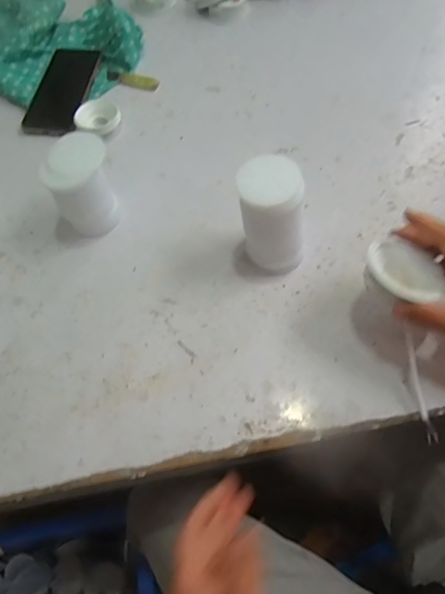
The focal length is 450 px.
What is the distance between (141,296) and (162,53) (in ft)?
1.323

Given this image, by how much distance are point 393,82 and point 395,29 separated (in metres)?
0.117

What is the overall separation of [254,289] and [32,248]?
266 mm

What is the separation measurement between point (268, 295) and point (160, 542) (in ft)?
1.049

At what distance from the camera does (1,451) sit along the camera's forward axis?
1.358 ft

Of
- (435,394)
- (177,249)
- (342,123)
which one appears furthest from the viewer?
(342,123)

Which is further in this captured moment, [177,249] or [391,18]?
[391,18]

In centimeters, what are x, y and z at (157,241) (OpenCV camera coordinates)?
(-7.4, -6.2, 50.5)

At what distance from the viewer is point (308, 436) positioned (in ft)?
1.299

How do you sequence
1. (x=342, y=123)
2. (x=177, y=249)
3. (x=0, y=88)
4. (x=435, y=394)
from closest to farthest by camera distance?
(x=435, y=394)
(x=177, y=249)
(x=342, y=123)
(x=0, y=88)

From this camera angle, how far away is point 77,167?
0.457 metres

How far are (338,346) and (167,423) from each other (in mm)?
178

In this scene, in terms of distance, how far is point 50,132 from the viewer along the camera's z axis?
60.1 centimetres

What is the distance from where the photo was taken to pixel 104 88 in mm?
635

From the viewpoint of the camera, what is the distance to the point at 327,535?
3.242ft

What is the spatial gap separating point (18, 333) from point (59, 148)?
0.643ft

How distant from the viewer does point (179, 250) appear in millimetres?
498

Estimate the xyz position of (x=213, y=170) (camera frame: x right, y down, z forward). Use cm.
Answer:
(-1.1, -15.5, 54.8)

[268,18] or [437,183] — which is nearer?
[437,183]

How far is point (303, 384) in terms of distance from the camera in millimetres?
417

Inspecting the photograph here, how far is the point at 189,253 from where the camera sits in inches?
19.46

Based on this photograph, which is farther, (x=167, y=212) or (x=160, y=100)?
(x=160, y=100)

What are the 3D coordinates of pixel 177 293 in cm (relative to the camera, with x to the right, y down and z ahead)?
(-4.7, -0.4, 47.3)
